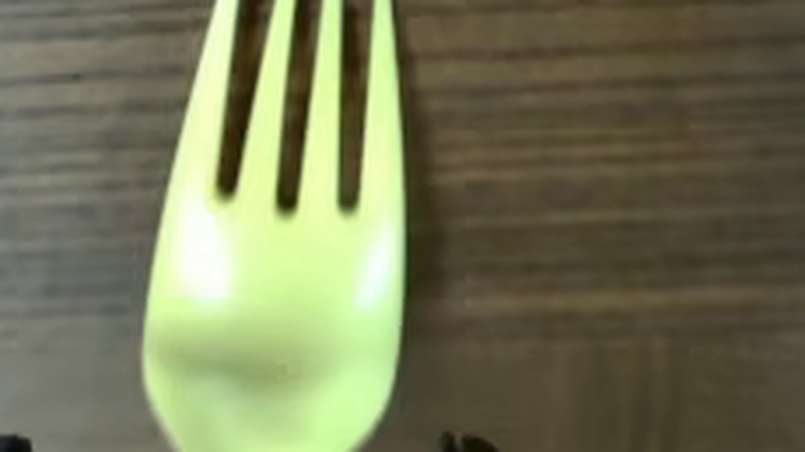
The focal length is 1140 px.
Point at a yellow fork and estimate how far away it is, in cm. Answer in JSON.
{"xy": [278, 282], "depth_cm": 11.7}
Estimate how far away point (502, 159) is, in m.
0.12
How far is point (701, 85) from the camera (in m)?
0.12
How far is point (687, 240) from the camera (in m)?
0.12
